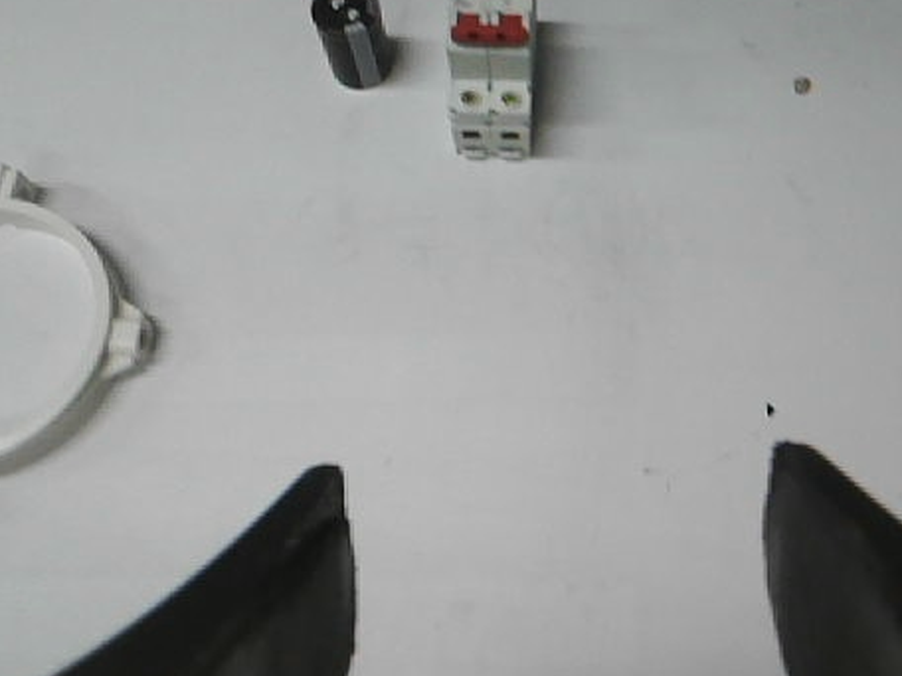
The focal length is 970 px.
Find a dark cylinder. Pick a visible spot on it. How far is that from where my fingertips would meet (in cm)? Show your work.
Where the fingertips would meet: pixel (572, 530), depth ~ 11.7 cm
Dark cylinder: pixel (345, 8), depth ~ 43.0 cm
Ahead = object depth - fingertip depth = 43.0 - 11.7 = 31.3 cm
Right of the fingertips ~ -9.2 cm
Down from the fingertips ~ -14.4 cm
Distance = sqrt(ahead**2 + right**2 + down**2) = sqrt(31.3**2 + (-9.2)**2 + (-14.4)**2) = 35.7 cm
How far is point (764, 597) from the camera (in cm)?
38.0
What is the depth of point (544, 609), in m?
0.378
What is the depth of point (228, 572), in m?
0.088
